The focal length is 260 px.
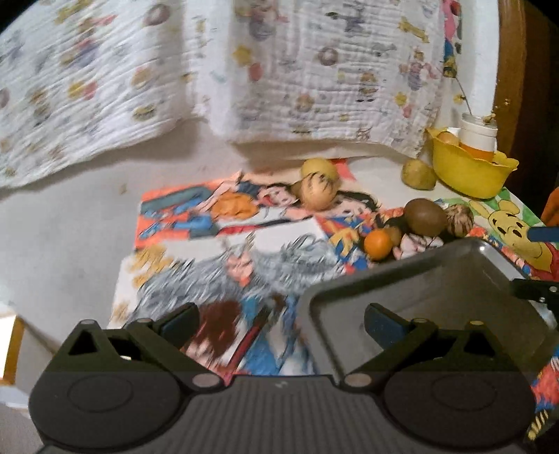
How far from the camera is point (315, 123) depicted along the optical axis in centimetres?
38.8

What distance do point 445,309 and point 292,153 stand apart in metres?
0.332

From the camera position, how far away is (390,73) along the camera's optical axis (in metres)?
0.358

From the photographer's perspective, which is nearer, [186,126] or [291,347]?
[291,347]

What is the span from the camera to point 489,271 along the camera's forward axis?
264 mm

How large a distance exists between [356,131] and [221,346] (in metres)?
0.400

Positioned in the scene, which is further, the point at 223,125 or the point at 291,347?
the point at 223,125

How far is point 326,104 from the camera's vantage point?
0.373 metres

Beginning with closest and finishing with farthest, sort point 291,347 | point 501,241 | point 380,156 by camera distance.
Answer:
point 291,347 → point 501,241 → point 380,156

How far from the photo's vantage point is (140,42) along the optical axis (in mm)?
230

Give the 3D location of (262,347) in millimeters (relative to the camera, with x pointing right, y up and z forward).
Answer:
(-16, -87, 202)

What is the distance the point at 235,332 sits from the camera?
20.9 centimetres

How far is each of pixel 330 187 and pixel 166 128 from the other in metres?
0.253

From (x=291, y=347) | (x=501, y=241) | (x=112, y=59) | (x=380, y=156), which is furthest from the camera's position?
(x=380, y=156)

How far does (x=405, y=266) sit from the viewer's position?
0.875 ft

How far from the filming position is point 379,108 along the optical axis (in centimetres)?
39.7

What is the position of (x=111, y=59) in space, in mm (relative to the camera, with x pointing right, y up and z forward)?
(-242, 260, 237)

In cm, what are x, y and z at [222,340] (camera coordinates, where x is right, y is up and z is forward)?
(-5.0, -8.2, 20.2)

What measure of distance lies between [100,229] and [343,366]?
1.546 feet

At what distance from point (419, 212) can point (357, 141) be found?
0.634 ft

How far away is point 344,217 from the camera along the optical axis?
1.171 ft

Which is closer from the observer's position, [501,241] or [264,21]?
[264,21]

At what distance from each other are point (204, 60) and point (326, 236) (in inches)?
11.07
